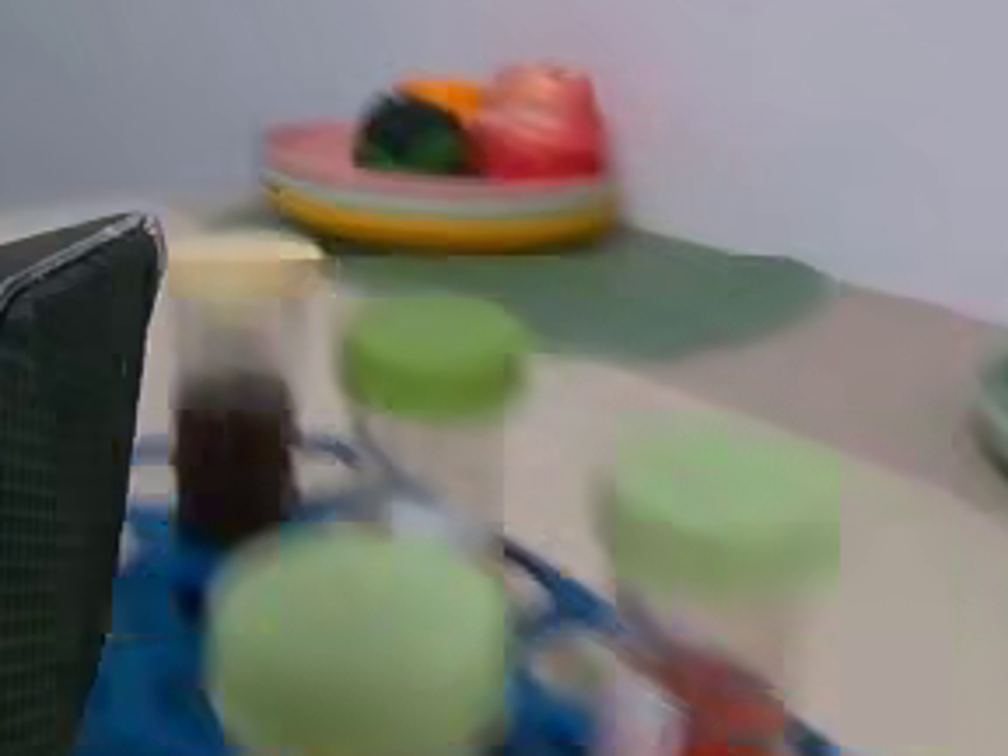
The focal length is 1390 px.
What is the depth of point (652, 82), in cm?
72.9
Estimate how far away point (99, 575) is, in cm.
8.7
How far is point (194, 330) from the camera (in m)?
0.274
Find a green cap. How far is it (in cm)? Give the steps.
Position in the image: (421, 355)
Edges: (341, 358), (526, 358)
Size in pixels = 526 − 341 = 185 px
Physical size ≈ 3.1 cm
Depth = focal length × physical size / size in pixels = 1390 × 3.1 / 185 = 23.3 cm
